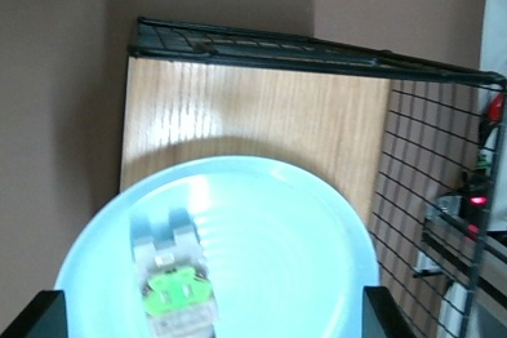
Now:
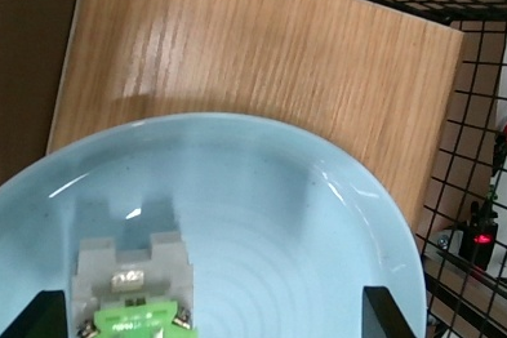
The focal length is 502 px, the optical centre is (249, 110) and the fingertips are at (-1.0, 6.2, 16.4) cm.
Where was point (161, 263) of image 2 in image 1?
[183, 247]
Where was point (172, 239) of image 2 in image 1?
[186, 231]
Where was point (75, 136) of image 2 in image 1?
[133, 176]
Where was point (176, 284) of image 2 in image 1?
[193, 257]
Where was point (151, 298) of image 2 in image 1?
[179, 267]
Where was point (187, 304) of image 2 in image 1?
[203, 268]
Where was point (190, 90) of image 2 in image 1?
[202, 138]
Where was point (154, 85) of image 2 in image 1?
[179, 138]
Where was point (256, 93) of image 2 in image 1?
[245, 134]
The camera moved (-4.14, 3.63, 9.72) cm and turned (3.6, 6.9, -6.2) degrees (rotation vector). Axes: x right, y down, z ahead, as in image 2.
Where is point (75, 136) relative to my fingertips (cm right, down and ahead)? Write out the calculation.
In image 1: (133, 176)
Lens distortion: small
Without the rotation = (133, 176) rotated by (-3.6, -6.9, 6.2) degrees = (57, 194)
Parallax in y = 194 - 136 = 58 px
Pixels from centre = 194 - 110 = 84 px
Depth = (focal length · move down - pixels from centre · move ahead) / parallax = (502 · 3.63 - 84 · 9.72) / 58 = (1822.26 - 816.48) / 58 = 1005.78 / 58 = 17.3 cm
Right of the camera = (x - centre x) · depth / focal length = (75 - 249) · 17.3 / 502 = -6.0 cm
Down from the camera = (y - centre y) · depth / focal length = (136 - 110) · 17.3 / 502 = 0.9 cm
Offset = (right, down, depth) - fingertips = (-6.0, 0.9, 17.3) - (-1.0, 6.2, 16.4) = (-5.0, -5.3, 0.9) cm
Between the fingers? no
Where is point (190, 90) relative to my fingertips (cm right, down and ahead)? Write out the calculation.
In image 1: (202, 138)
Lens distortion: small
Without the rotation = (202, 138) rotated by (-3.6, -6.9, 6.2) degrees = (135, 162)
Parallax in y = 162 - 90 = 72 px
Pixels from centre = 162 - 110 = 52 px
Depth = (focal length · move down - pixels from centre · move ahead) / parallax = (502 · 3.63 - 52 · 9.72) / 72 = (1822.26 - 505.44) / 72 = 1316.82 / 72 = 18.3 cm
Right of the camera = (x - centre x) · depth / focal length = (190 - 249) · 18.3 / 502 = -2.2 cm
Down from the camera = (y - centre y) · depth / focal length = (90 - 110) · 18.3 / 502 = -0.7 cm
Offset = (right, down, depth) - fingertips = (-2.2, -0.7, 18.3) - (-1.0, 6.2, 16.4) = (-1.2, -6.9, 1.9) cm
Between the fingers? no
